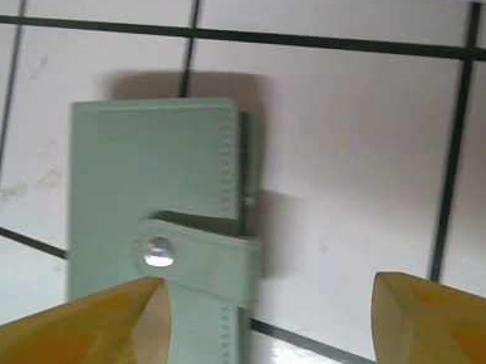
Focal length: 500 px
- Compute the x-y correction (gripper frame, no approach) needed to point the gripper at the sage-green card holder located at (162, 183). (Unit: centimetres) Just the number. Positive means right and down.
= -3.6, 2.5
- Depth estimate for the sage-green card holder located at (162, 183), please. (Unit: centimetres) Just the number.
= 17.3
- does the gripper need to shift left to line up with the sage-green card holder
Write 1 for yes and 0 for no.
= 1
